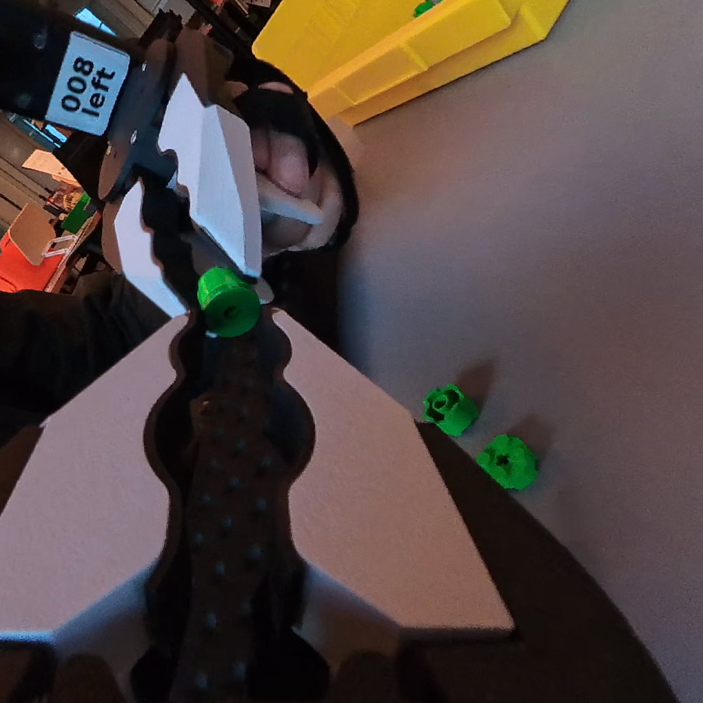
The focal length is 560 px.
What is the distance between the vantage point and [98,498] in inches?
2.92

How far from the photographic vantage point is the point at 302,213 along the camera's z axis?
0.20 meters

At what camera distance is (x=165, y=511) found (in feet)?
0.24

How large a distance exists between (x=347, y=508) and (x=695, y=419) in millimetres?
119

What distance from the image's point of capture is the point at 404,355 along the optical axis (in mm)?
258

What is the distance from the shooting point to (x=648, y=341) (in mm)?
185

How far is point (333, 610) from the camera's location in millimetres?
68

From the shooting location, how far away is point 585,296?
0.690 ft

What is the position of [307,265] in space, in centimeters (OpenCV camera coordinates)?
(-3.2, -5.2, 33.7)

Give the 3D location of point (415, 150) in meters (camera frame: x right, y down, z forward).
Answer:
(0.033, -0.125, 0.368)

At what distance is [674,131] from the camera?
8.95 inches

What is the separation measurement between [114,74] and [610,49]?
223 millimetres

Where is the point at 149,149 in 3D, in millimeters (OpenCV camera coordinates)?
(-86, -84, 220)

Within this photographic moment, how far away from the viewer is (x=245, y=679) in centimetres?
17.9
